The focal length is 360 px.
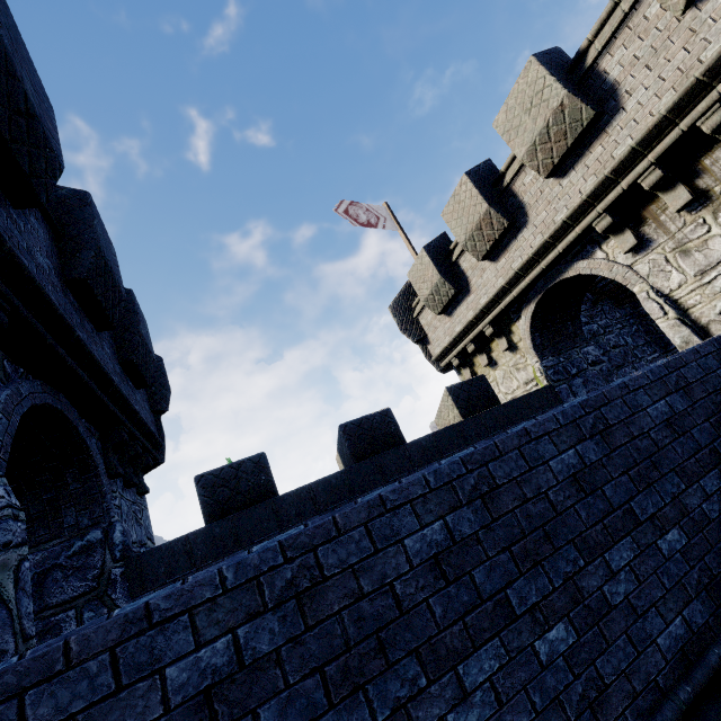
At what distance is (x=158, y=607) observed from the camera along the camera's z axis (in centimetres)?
250

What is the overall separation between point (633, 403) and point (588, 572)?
7.61 ft

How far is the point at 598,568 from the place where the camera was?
3479 mm

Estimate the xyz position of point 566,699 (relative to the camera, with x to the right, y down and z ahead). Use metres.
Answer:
(1.65, 2.72, 2.89)

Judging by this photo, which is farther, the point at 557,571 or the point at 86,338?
the point at 86,338

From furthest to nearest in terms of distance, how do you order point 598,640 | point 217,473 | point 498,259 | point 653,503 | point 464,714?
point 498,259 → point 217,473 → point 653,503 → point 598,640 → point 464,714

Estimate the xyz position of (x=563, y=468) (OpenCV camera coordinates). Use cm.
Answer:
(220, 117, 390)

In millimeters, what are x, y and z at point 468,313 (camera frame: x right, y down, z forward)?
(3248, -1411, 10883)

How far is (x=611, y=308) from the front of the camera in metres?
14.1

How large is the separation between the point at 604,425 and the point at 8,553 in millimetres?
5890

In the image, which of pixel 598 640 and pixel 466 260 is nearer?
pixel 598 640

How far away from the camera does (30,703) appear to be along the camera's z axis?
215 centimetres

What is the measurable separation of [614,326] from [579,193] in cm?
854

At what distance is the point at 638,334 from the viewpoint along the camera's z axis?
45.3ft

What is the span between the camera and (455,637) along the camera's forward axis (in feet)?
9.48

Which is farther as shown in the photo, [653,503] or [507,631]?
[653,503]

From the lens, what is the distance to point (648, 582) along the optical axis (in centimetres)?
354

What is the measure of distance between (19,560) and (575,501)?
501 centimetres

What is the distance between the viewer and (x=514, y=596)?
3152 millimetres

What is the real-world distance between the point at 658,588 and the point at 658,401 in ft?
7.65

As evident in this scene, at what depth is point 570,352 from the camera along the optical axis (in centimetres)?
1001

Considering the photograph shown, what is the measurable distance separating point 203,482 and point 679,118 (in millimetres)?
10127

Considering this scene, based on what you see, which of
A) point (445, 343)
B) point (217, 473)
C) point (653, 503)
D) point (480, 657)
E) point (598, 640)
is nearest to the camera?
point (480, 657)
